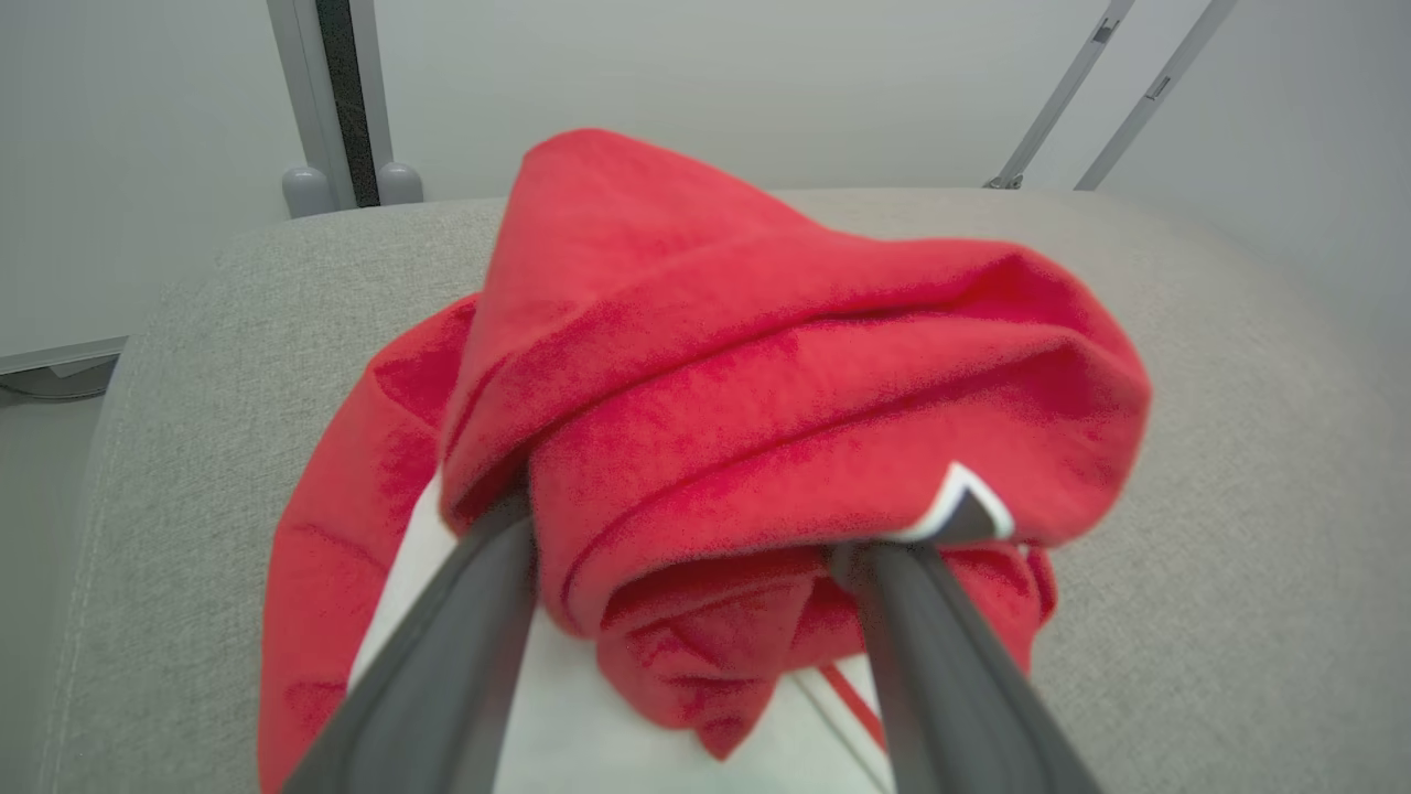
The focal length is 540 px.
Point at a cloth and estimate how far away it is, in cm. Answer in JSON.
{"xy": [742, 371], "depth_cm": 7.9}
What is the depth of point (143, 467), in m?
0.177
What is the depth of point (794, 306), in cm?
8.0
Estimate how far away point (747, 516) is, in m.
0.074
